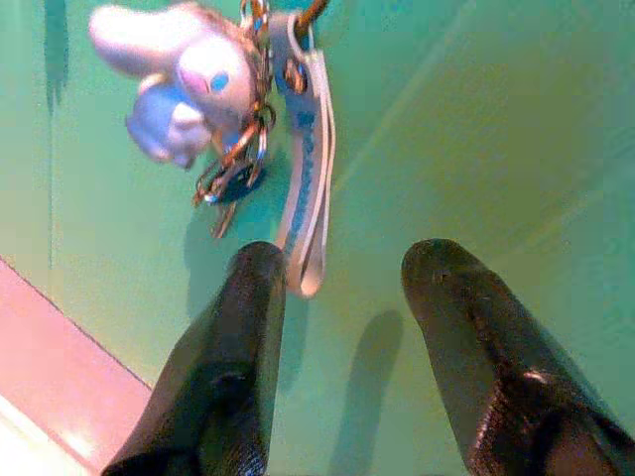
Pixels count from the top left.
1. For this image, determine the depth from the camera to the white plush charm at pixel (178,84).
9.5 cm.
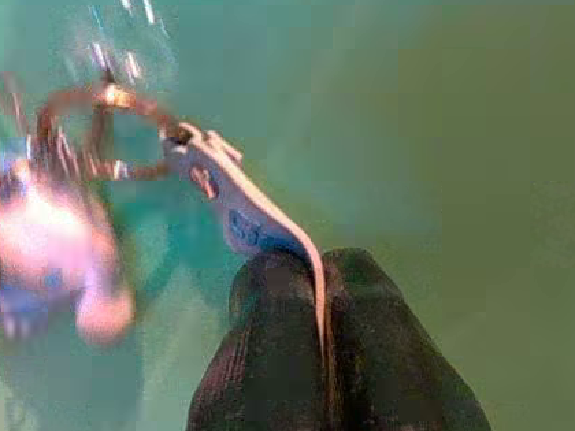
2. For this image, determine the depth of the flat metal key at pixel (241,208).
10.0 cm.
